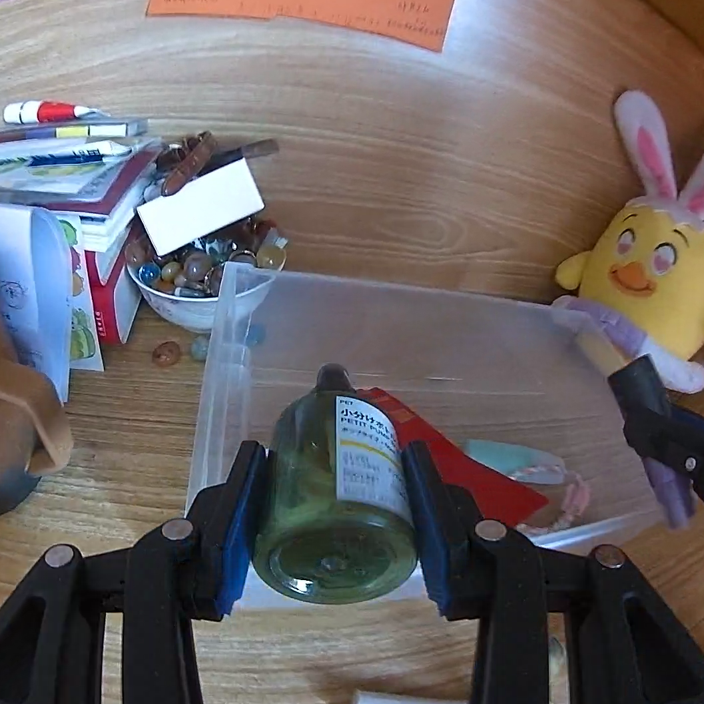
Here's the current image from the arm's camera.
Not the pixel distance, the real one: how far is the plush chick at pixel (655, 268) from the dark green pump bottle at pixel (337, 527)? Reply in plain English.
Somewhere around 33.1 centimetres.

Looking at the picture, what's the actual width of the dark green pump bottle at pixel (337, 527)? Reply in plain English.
Probably around 3.3 centimetres.

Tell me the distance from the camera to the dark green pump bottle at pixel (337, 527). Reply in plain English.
Its depth is about 8.2 centimetres.

